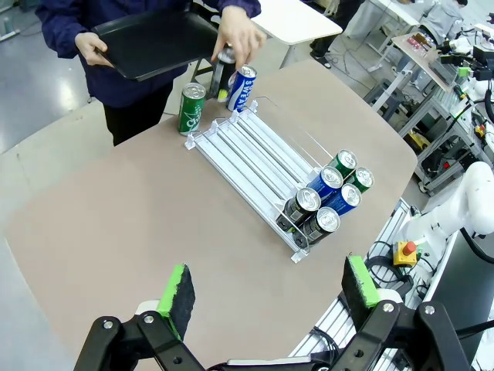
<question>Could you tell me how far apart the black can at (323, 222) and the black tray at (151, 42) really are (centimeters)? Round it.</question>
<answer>51 centimeters</answer>
